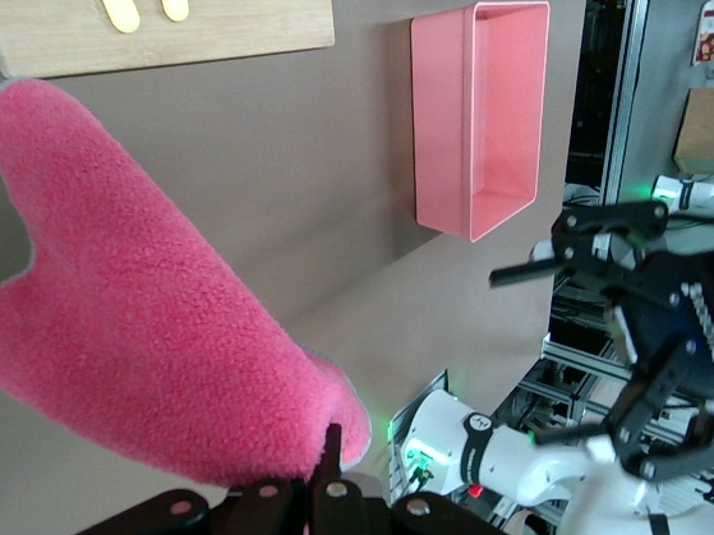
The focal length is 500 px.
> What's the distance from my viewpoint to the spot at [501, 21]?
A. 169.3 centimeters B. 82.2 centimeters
B
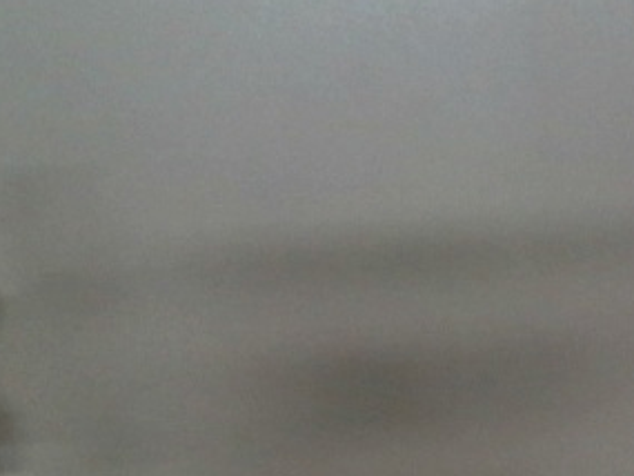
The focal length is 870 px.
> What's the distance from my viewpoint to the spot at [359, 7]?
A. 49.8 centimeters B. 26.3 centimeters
A
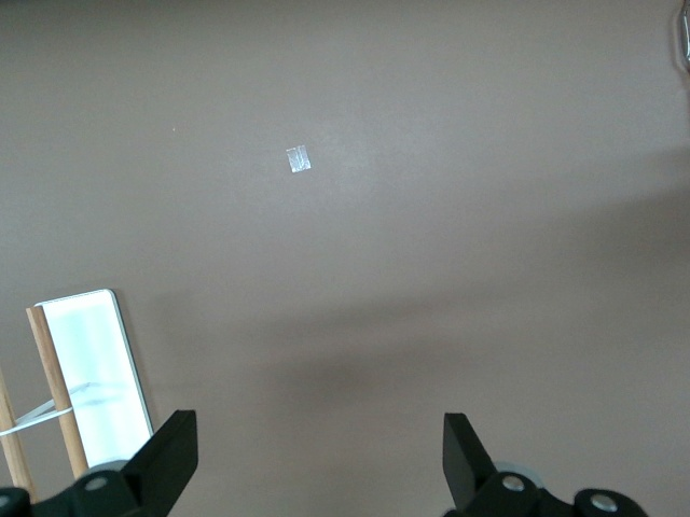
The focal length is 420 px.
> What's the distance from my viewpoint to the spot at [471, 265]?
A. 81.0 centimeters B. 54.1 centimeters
B
